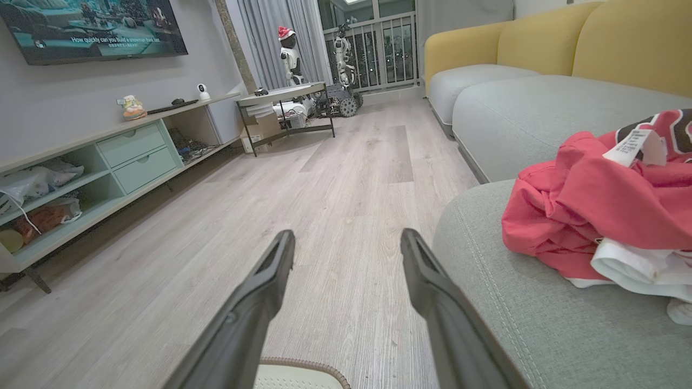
lens-to-point at column 359, row 140 distance: 2.21m
spatial distance the point at column 359, row 140 to the television at column 92, row 27: 1.83m
the point at column 255, row 37 depth: 3.23m
range to the television at column 92, row 27: 1.52m
distance the point at column 523, row 355 to the point at column 89, row 304: 1.35m
the point at column 523, row 355 distance from lens: 0.24m
the point at column 89, row 304 depth: 0.97m
the point at column 470, row 44 depth from viewpoint: 2.42m
